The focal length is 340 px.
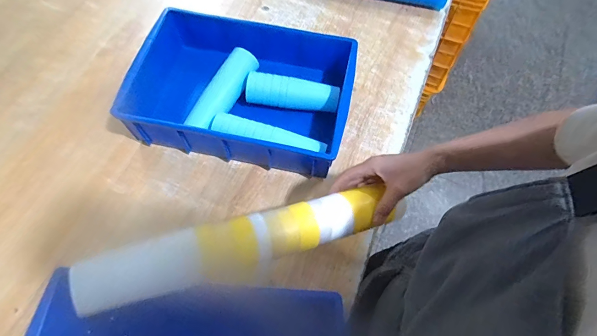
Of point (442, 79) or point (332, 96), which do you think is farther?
point (442, 79)

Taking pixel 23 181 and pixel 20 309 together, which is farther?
pixel 23 181

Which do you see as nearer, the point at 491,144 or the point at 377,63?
the point at 491,144

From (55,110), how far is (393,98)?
71.6 cm

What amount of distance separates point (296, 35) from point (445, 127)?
1161 millimetres

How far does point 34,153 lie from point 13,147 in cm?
5.2

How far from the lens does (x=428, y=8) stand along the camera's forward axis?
2.838 feet

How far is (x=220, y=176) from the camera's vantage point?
26.06 inches

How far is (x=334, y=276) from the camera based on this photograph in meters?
0.59

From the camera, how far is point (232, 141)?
0.59 meters

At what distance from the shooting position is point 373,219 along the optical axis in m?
0.48

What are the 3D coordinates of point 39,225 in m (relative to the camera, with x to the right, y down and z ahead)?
(-0.458, 0.101, 0.602)

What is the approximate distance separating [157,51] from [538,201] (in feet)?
2.25

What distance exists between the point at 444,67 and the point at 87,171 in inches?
42.85

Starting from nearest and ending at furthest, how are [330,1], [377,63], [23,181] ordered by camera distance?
[23,181] → [377,63] → [330,1]

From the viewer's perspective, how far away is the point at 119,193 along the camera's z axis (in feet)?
2.07

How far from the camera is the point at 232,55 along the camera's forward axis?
2.296 feet

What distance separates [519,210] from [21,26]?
1.09m

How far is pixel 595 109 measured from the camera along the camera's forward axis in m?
0.29

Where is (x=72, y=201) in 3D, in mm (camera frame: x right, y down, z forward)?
(-411, 60, 621)

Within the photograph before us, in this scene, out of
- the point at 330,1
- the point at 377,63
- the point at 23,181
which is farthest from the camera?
the point at 330,1

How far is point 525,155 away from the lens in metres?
0.45

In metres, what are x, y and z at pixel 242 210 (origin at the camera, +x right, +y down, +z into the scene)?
(-0.105, 0.078, 0.635)
